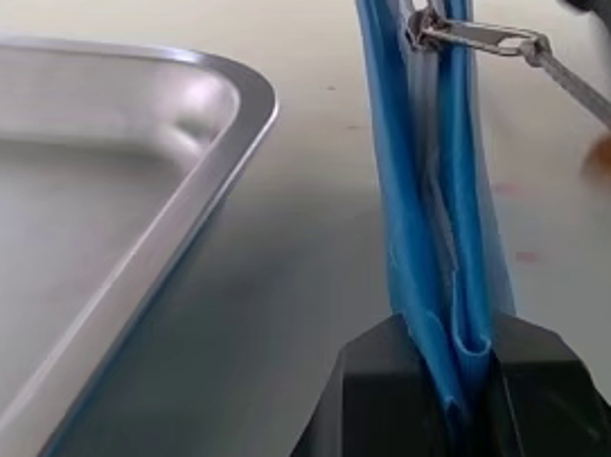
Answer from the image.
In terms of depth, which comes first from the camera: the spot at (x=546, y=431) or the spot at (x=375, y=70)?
the spot at (x=546, y=431)
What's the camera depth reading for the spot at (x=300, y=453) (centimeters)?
7.1 centimeters
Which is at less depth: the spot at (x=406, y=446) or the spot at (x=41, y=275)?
the spot at (x=406, y=446)
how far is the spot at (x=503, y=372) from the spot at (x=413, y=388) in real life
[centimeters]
0.8 centimeters
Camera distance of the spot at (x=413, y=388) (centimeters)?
7.4 centimeters
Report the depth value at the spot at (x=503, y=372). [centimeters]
7.5 centimeters
